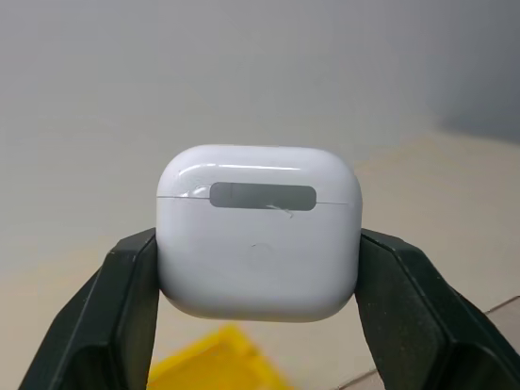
[request] Teleop here, how wide is the white case @ [273, 257] so I can set the jaws? [centimeters] Just the number.
[reply] 4.9
[request] How far from the camera would you say the white case @ [273, 257] is? [centimeters] Just the number.
[reply] 8.8
